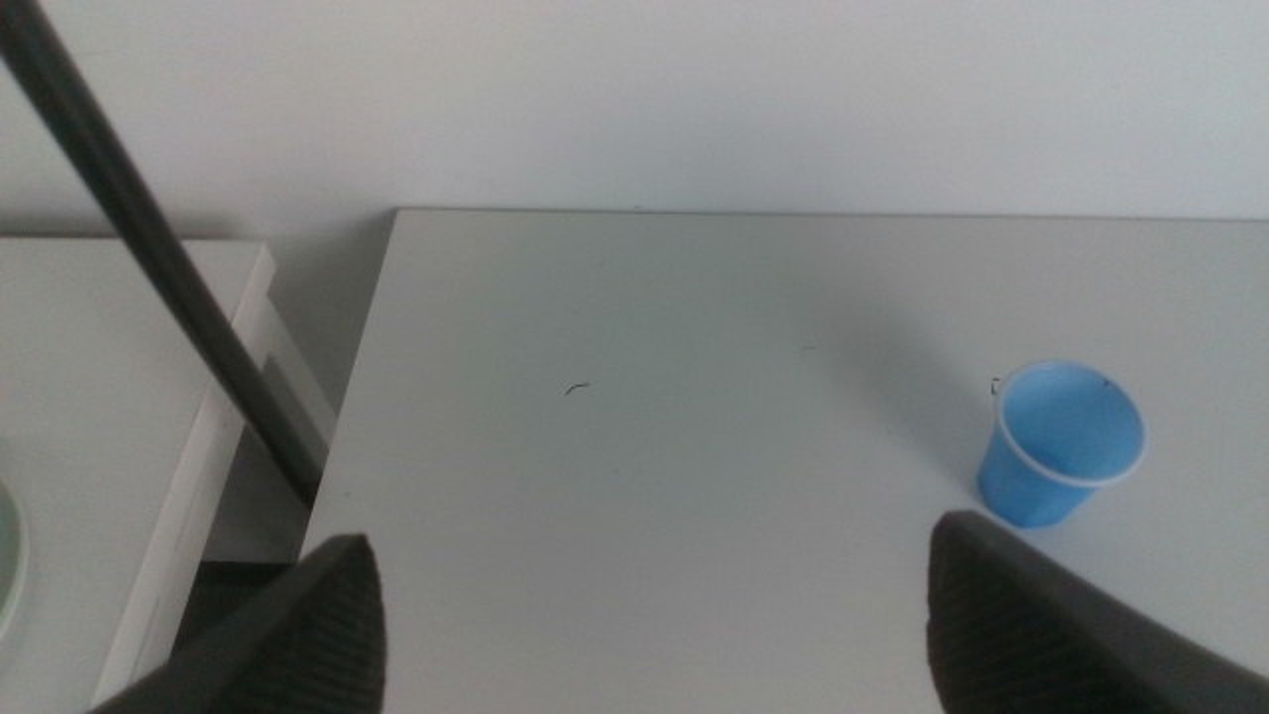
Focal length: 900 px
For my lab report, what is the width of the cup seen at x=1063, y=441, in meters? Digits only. 0.091
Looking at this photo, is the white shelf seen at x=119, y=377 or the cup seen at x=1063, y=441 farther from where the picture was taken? white shelf
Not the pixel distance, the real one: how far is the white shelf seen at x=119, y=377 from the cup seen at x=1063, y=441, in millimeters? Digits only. 566
